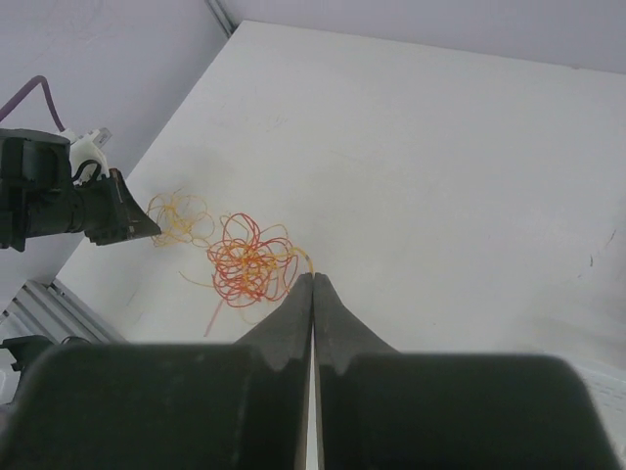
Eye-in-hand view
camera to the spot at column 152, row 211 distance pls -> approximately 29.0 inches
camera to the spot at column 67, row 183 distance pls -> approximately 17.4 inches
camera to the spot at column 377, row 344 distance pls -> approximately 3.3 inches
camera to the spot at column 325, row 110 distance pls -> approximately 27.3 inches
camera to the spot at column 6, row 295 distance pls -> approximately 29.7 inches
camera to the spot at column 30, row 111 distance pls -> approximately 26.3 inches
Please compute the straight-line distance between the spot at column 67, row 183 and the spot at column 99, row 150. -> approximately 3.2 inches
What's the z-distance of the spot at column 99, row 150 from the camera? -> approximately 19.9 inches
